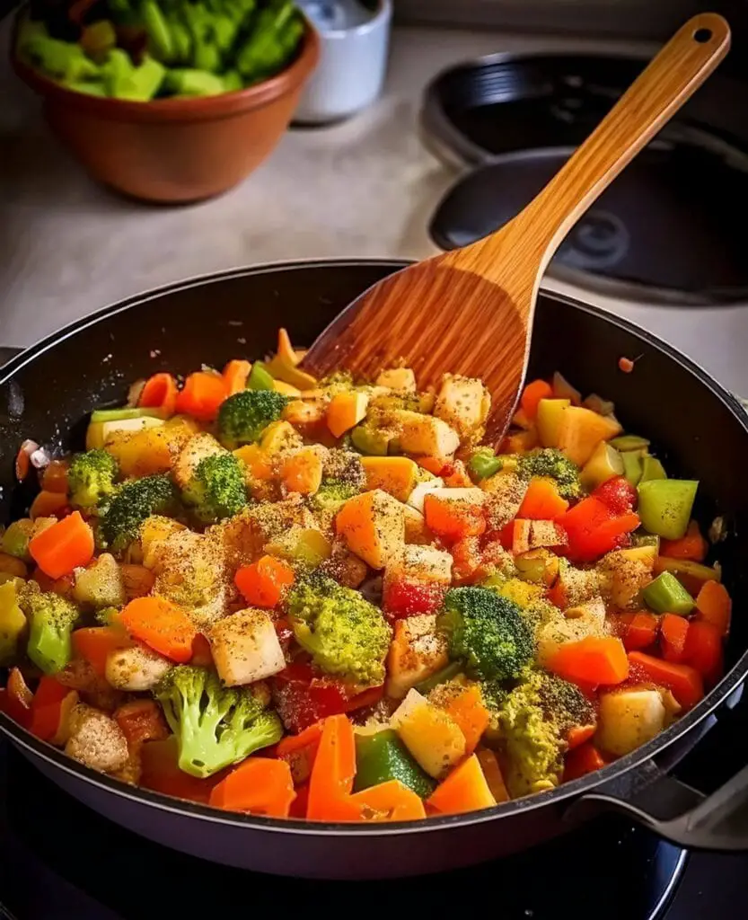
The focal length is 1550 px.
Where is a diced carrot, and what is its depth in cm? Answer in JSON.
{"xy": [333, 773], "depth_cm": 53.9}
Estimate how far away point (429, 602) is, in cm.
59.9
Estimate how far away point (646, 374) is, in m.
0.684
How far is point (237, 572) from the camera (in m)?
0.603
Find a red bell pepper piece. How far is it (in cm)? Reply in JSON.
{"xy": [314, 696], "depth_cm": 57.2}
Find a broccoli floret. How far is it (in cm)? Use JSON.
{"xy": [214, 720], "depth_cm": 55.5}
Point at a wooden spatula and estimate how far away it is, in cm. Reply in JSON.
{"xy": [516, 256], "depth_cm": 68.9}
